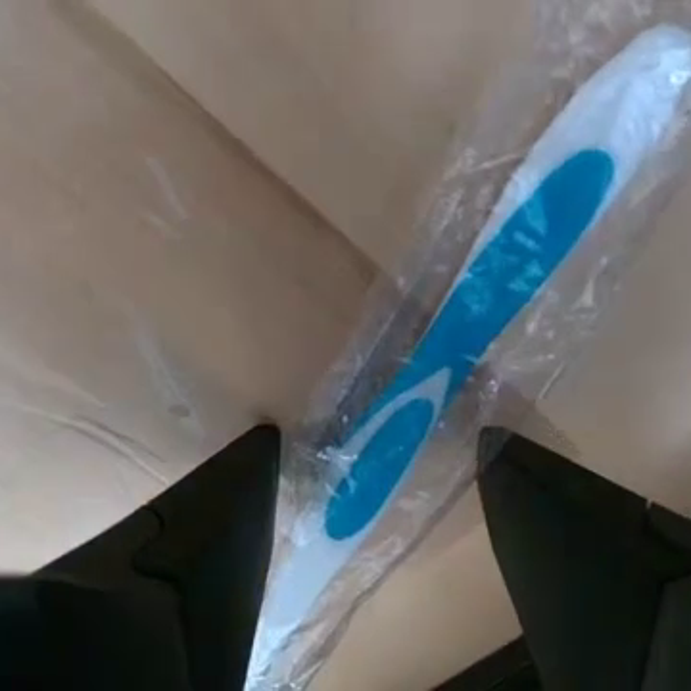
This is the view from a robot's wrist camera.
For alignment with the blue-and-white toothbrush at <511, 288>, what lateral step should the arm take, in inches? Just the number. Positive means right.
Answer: +0.6
